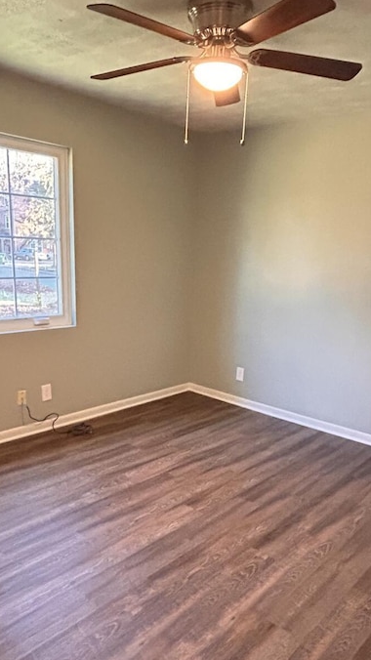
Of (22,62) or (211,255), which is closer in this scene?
(22,62)

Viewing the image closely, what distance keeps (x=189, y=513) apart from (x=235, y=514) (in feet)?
0.85

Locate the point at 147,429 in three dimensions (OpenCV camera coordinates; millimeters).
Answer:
(-301, 807, 3907)

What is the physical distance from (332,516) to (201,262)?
2799 mm

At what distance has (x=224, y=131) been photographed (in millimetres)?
4468

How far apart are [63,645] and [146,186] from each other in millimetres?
3507

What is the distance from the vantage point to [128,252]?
14.0 ft

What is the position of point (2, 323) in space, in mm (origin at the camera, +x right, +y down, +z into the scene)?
(-1278, -26, 3518)

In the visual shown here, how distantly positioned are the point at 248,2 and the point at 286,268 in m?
2.24

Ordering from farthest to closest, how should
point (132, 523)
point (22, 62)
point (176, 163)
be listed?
point (176, 163) → point (22, 62) → point (132, 523)

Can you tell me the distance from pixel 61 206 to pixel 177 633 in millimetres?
3006

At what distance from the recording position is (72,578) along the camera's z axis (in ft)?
6.82

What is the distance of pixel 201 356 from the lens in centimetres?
490

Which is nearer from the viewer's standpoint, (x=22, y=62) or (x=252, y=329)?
(x=22, y=62)

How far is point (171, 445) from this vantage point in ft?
11.8

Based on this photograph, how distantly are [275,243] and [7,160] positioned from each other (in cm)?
212

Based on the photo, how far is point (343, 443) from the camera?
12.4 ft

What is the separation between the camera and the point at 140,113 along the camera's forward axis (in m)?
4.13

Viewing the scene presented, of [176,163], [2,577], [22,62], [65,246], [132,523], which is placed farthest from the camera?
[176,163]

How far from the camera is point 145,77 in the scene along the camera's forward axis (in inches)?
126

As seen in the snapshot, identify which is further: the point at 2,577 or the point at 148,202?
the point at 148,202

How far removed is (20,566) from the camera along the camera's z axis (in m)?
2.16

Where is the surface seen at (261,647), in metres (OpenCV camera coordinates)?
(0.28, 1.19, 1.71)
